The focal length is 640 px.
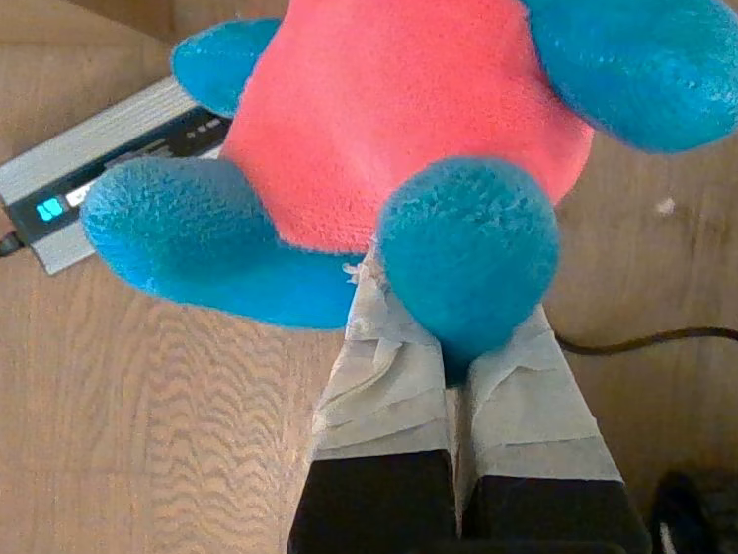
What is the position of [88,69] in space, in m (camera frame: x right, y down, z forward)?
(-0.250, -0.184, 0.567)

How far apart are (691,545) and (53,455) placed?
0.624 metres

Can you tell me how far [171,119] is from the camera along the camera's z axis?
0.534 meters

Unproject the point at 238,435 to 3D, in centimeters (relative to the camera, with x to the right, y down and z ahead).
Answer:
(-13.2, 16.1, 65.4)

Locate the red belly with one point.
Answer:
[426,89]

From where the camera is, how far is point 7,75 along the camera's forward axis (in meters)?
0.566

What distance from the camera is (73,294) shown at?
0.614 m

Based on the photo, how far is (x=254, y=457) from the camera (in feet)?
2.168

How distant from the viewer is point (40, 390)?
636 mm

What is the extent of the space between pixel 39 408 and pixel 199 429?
0.159 metres

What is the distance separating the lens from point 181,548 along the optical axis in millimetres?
684

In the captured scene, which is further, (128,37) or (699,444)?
(699,444)

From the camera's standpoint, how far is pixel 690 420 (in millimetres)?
666

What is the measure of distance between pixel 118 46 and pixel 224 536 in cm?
49.8

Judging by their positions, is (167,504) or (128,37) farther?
(167,504)

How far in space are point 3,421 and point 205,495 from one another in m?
0.214

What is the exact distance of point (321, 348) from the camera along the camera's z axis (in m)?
0.635
